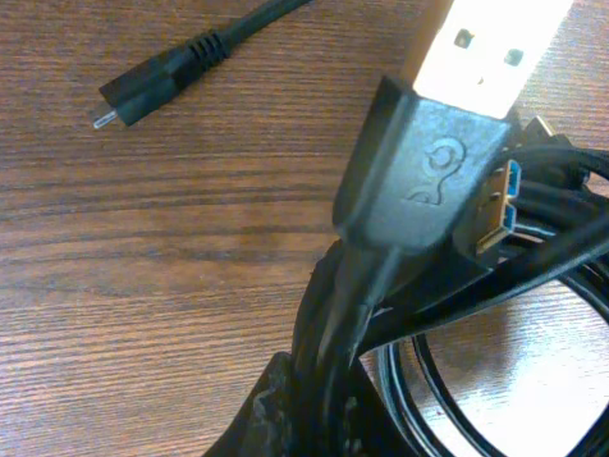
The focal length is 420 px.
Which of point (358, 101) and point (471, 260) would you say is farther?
point (358, 101)

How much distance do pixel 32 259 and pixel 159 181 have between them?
0.044 metres

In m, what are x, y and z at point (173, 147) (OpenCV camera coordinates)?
(-0.042, -0.026, 0.136)

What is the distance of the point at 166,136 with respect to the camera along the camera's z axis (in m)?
0.135

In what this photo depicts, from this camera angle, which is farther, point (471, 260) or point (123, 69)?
point (123, 69)

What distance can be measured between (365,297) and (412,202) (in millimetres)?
20

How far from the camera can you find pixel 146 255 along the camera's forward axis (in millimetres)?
138

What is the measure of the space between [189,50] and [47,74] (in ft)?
0.137

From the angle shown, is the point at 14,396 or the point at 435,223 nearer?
the point at 435,223

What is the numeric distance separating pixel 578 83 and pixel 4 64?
0.689ft

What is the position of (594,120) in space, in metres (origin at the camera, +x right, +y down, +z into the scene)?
(0.127, -0.047, 0.175)

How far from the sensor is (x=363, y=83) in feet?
0.488

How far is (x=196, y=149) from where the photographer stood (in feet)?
0.452

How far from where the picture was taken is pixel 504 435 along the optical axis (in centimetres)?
18.3

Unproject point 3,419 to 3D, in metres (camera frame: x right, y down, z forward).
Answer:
(-0.094, 0.060, 0.133)

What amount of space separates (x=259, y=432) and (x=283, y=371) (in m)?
0.021

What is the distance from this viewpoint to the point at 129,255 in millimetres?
136

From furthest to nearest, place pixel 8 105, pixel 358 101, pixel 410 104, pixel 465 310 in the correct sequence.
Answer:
1. pixel 358 101
2. pixel 8 105
3. pixel 465 310
4. pixel 410 104

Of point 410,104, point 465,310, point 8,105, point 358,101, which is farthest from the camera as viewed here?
point 358,101

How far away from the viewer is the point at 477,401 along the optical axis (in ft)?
0.582

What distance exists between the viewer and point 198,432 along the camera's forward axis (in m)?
0.149

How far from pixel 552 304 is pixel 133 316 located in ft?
0.568

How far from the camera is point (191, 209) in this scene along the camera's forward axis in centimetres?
13.9
